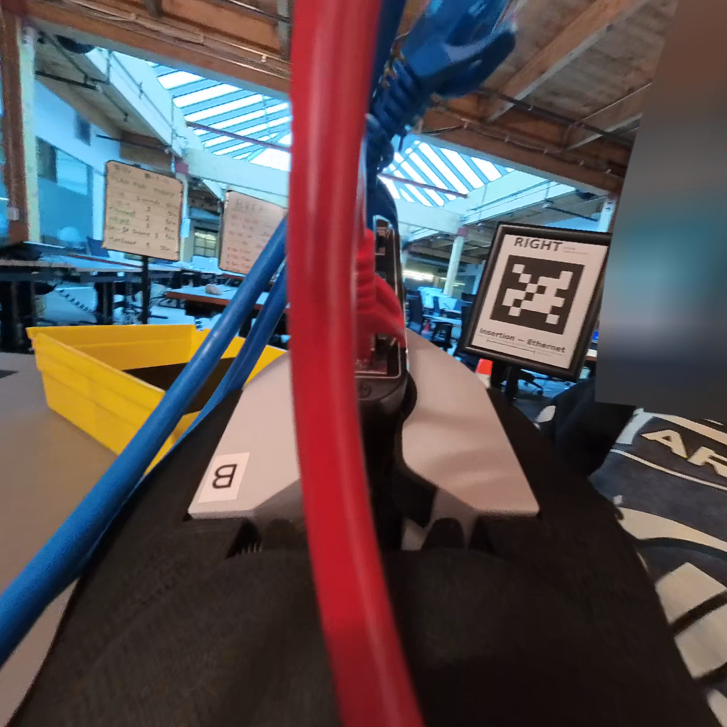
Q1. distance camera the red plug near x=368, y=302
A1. 8.2 cm

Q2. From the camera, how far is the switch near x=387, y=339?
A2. 9.4 cm

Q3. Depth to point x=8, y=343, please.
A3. 242.9 cm

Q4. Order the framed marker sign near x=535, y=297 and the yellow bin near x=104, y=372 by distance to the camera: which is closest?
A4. The yellow bin

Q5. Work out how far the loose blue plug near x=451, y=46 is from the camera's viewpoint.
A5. 6.8 cm

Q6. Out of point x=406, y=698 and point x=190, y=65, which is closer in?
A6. Point x=406, y=698

